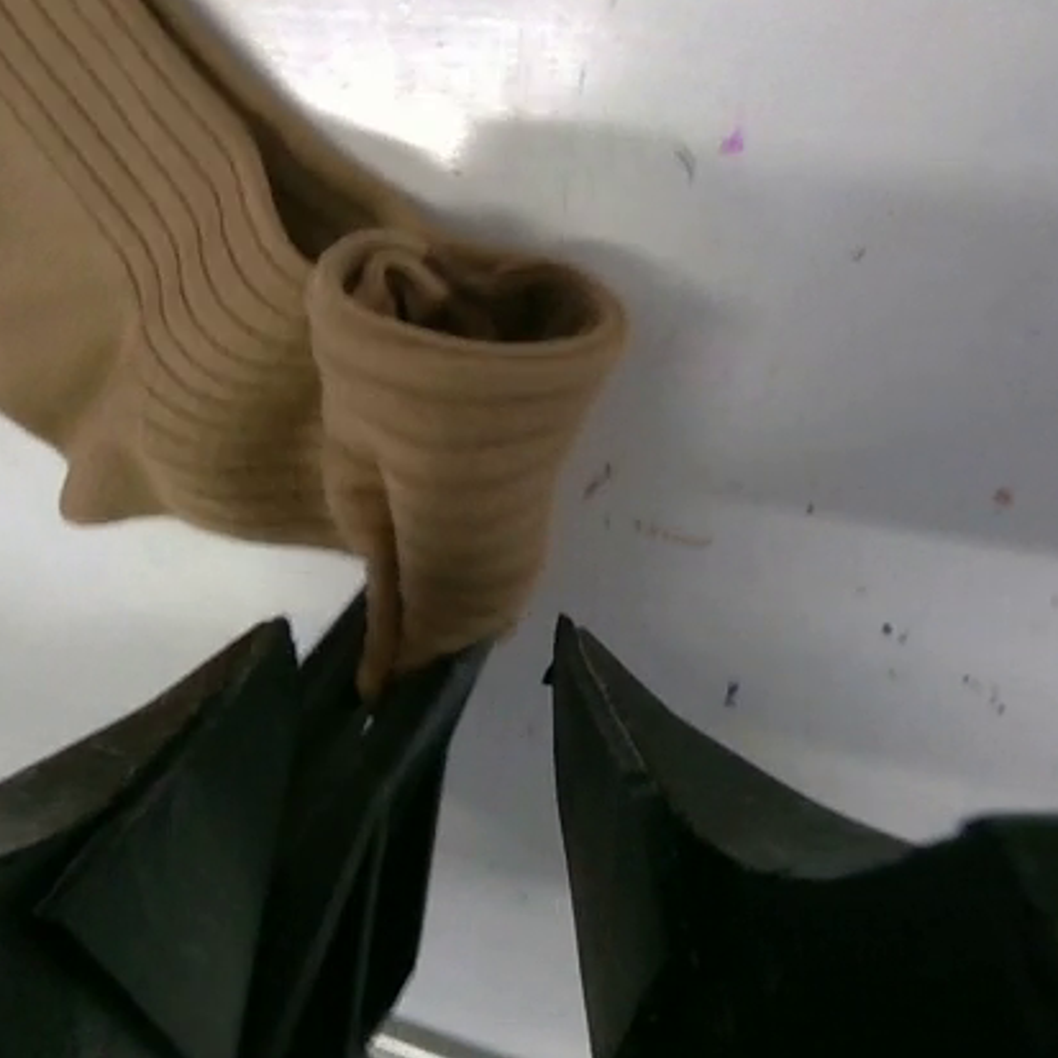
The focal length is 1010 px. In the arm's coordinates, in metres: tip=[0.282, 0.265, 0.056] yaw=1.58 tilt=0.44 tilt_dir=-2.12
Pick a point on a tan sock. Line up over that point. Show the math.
Tan sock: at (244, 336)
Spot straight below the gripper: (523, 485)
Error right in the image: about -0.045 m
Error up in the image: about 0.028 m
Image right, in the arm's axes = (cos(yaw), sin(yaw)) = (cos(1.58), sin(1.58)) = (-0.009, 1.000)
Image up, in the arm's axes = (-sin(yaw), cos(yaw)) = (-1.000, -0.009)
Move = error right * image right + error up * image up = -0.045 * (-0.009, 1.000) + 0.028 * (-1.000, -0.009) = (-0.028, -0.045) m
Goal = tip + move = (0.282, 0.265) + (-0.028, -0.045) = (0.254, 0.220) m
Length of the move = sqrt((-0.028)^2 + (-0.045)^2) = 0.053 m
Already lined up (within 0.02 m)? 0.053 >= 0.02, so no
